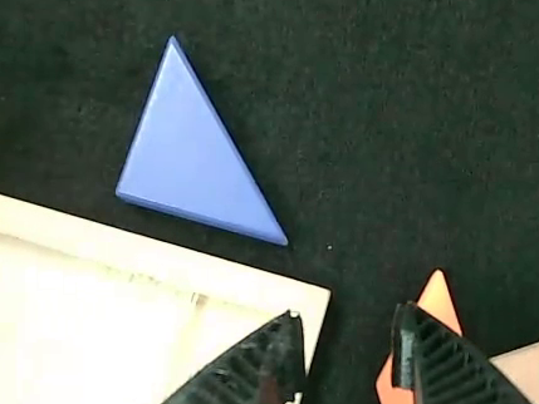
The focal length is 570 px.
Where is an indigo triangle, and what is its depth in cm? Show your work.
Position in the image: (185, 171)
Opposite edges: (123, 199), (231, 139)
Size in pixels = sqrt((231 - 123)^2 + (199 - 139)^2) = 124 px
Physical size: about 3.3 cm
Distance from the camera = focal length * physical size / size in pixels = 570 * 3.3 / 124 = 15.2 cm
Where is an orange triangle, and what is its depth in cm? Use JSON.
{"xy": [436, 300], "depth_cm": 14.8}
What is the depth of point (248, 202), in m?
0.153
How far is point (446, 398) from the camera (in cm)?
10.2
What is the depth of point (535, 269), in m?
0.158
